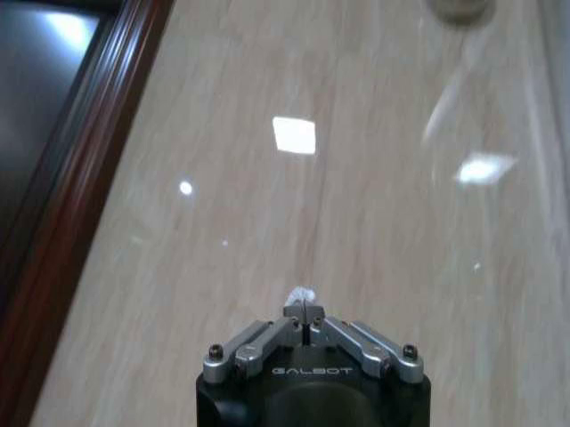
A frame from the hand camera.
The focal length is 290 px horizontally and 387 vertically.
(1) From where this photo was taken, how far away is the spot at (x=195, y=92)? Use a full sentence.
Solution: The camera is separated from the spot at (x=195, y=92) by 0.372 m.
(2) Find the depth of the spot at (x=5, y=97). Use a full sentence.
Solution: The spot at (x=5, y=97) is at a depth of 0.489 m.
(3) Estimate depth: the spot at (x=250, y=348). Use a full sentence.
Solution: The spot at (x=250, y=348) sits 0.137 m from the camera.
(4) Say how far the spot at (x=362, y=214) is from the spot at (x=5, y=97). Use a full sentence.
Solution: The vector from the spot at (x=362, y=214) to the spot at (x=5, y=97) has a length of 0.612 m.
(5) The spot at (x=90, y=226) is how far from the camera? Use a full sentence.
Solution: The distance between the lens and the spot at (x=90, y=226) is 0.313 m.
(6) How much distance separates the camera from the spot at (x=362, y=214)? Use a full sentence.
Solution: In this image, the depth of the spot at (x=362, y=214) is roughly 0.317 m.
